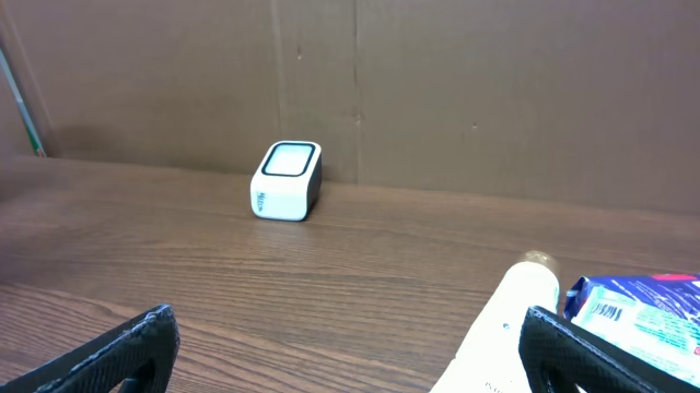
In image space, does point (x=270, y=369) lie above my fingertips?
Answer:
No.
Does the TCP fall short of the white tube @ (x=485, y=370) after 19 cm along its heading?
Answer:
No
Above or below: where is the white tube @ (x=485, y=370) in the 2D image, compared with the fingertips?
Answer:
The white tube @ (x=485, y=370) appears below the fingertips in the 2D image.
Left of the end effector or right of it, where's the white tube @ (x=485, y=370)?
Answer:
Right for the white tube @ (x=485, y=370).
